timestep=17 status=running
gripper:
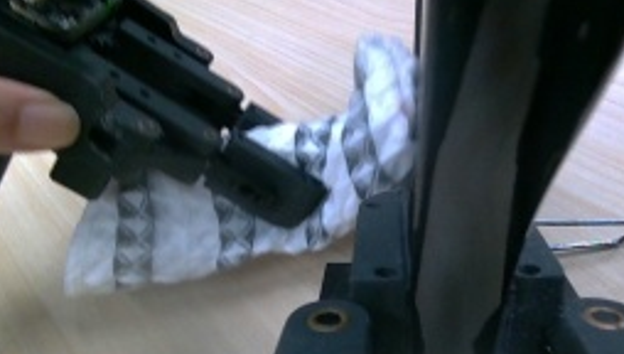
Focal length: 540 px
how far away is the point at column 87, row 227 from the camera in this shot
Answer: Approximately 8.1 inches
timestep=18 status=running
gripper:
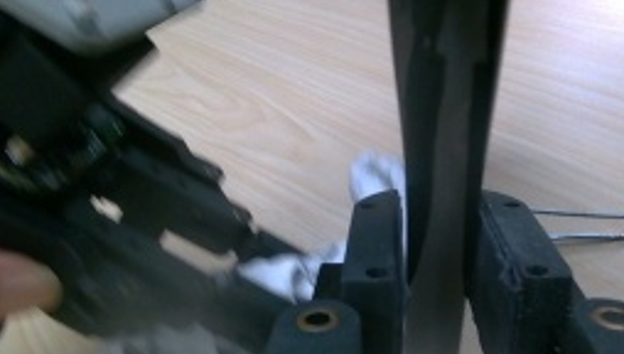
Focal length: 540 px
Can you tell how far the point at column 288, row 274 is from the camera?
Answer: Approximately 7.4 inches
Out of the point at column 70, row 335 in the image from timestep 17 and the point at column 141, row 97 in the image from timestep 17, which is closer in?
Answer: The point at column 141, row 97 in the image from timestep 17
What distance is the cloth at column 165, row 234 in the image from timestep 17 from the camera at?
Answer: Approximately 8.2 inches
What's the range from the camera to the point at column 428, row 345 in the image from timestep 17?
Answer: Approximately 3.0 inches
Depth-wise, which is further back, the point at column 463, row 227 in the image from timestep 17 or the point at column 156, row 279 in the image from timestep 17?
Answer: The point at column 156, row 279 in the image from timestep 17
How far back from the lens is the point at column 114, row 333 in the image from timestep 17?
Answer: Approximately 9.1 inches
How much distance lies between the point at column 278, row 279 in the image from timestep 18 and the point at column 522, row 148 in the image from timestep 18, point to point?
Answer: Approximately 5.9 inches
